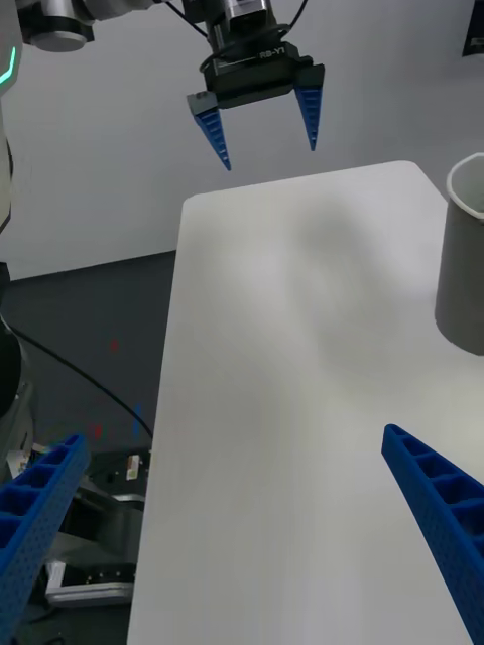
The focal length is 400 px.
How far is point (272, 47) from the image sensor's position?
467 millimetres

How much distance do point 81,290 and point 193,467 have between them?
174.7cm

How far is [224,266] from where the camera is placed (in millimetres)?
811

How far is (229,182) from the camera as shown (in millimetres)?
1883

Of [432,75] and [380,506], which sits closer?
[380,506]

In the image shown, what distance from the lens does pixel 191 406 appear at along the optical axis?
584 mm

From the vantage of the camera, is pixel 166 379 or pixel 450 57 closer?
pixel 166 379

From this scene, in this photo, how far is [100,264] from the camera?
2172 millimetres

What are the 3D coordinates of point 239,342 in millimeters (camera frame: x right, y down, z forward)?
(1, 28, 662)

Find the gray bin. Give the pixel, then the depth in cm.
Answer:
[466, 262], 49.0 cm

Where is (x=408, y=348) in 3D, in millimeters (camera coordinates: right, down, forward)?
(260, 35, 603)

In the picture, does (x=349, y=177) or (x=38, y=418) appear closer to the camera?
(x=349, y=177)

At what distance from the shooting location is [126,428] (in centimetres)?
143.6

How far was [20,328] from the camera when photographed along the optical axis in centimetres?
192.8

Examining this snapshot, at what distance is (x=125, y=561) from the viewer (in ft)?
2.539

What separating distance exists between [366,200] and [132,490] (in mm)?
954

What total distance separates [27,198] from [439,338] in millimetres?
1900
